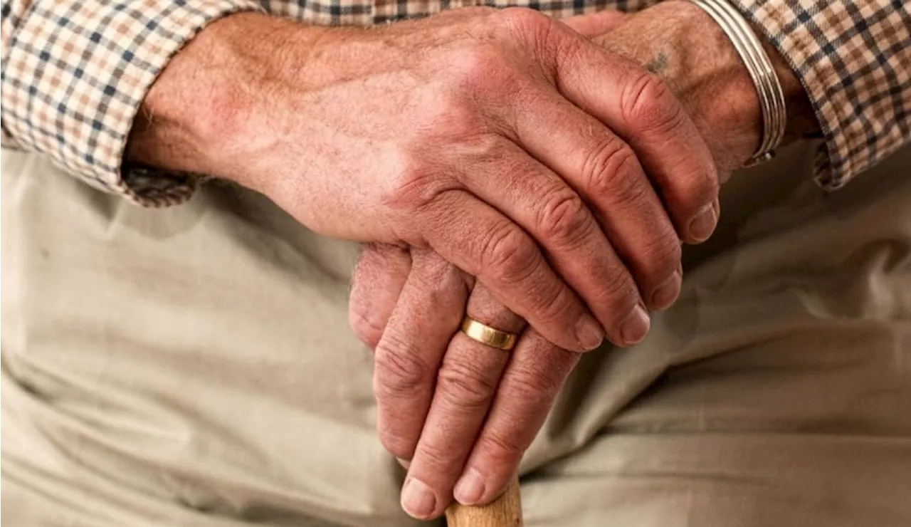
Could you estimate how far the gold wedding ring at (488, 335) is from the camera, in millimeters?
about 573 mm
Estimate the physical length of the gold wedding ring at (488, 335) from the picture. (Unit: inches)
about 0.8 in
